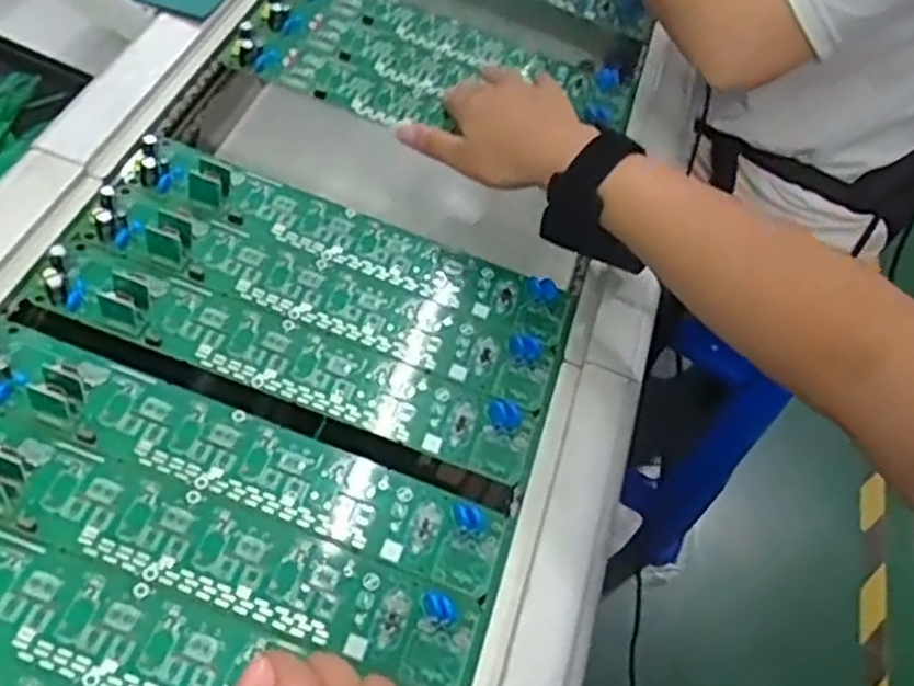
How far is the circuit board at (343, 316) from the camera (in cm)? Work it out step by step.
Edges: (99, 212), (551, 383)
True size ≈ 27.7 cm
Apparent size = sqrt((551 - 99)^2 + (383 - 212)^2) = 483 px
Focal length ≈ 840 px
Depth = focal length * true size / apparent size = 840 * 27.7 / 483 = 48.2 cm
